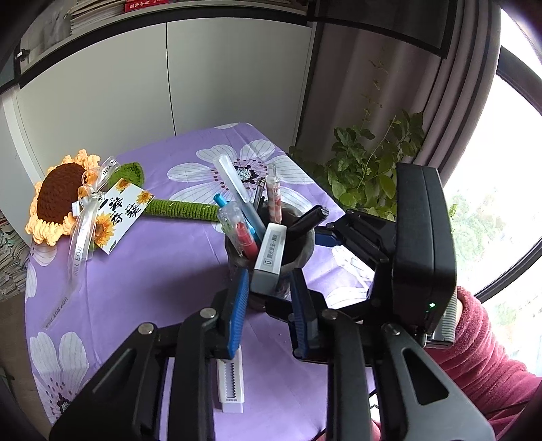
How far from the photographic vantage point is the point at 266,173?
367 millimetres

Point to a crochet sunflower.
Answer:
[61,200]

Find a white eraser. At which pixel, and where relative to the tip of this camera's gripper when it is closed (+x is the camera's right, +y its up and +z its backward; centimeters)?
(271, 248), offset (0.0, 1.7, -1.3)

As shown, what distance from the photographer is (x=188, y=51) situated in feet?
1.37

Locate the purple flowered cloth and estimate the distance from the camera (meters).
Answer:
(135, 271), 0.218 meters

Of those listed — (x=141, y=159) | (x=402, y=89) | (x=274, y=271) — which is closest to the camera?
(x=274, y=271)

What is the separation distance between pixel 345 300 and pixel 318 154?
2.662ft

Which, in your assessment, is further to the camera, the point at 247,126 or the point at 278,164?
the point at 247,126

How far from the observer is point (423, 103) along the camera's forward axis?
16.90 inches

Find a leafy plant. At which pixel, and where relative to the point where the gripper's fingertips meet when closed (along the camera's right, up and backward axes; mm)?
(365, 173), offset (265, 172, -405)

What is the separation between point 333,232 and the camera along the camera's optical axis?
7.34 inches

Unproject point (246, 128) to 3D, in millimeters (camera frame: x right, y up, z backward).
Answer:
(-64, 229, -474)

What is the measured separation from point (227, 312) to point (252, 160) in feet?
1.12

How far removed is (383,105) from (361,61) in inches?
7.25

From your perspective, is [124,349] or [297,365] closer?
[124,349]

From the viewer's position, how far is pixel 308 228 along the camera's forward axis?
0.495 feet

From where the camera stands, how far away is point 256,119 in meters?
0.75

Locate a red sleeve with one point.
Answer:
[487, 356]

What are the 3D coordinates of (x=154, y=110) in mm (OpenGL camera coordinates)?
(-363, 343, -503)

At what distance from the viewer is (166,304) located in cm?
19.9

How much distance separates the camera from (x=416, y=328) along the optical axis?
0.08m

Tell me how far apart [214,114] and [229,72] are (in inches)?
6.28
